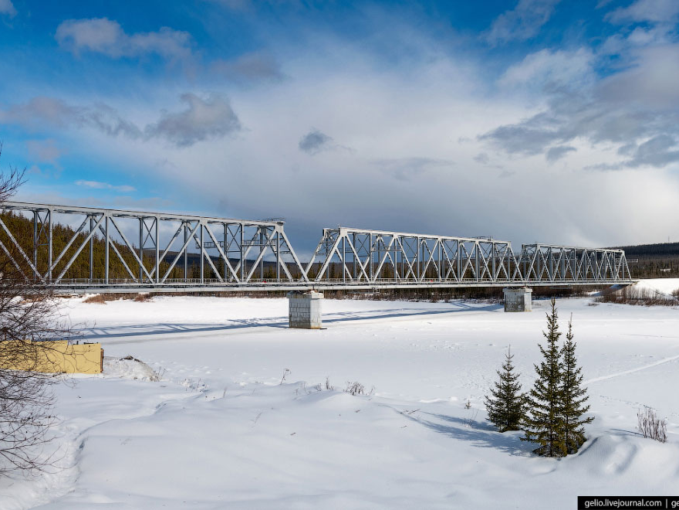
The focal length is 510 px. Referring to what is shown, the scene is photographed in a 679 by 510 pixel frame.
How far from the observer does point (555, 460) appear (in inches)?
434

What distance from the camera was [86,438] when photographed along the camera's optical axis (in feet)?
36.2

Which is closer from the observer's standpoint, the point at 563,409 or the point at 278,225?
the point at 563,409

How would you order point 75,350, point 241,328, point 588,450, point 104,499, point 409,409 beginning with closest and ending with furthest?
point 104,499 < point 588,450 < point 409,409 < point 75,350 < point 241,328

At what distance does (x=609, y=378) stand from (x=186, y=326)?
158 feet

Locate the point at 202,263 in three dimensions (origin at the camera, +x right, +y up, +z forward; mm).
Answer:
(-13819, -904, 52002)

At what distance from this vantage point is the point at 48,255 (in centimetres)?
4295

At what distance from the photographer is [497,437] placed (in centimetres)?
1305

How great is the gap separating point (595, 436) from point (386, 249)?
2602 inches

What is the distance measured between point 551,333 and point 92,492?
32.6 feet

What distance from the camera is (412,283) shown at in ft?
256

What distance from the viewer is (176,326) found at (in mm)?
60359

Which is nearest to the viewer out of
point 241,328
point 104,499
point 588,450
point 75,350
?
point 104,499

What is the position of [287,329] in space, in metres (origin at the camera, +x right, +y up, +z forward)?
(-5.87, -8.43, 57.95)

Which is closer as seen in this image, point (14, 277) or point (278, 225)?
point (14, 277)

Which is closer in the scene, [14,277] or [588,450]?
[14,277]

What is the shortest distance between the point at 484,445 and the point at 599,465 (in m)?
2.69

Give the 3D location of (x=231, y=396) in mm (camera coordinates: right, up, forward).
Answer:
(-3455, -4499, 16407)

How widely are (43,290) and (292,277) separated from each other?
167 ft

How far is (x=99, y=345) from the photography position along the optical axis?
2201 cm

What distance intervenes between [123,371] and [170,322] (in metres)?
45.0

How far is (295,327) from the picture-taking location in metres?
60.0

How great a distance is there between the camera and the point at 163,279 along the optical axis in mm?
48099
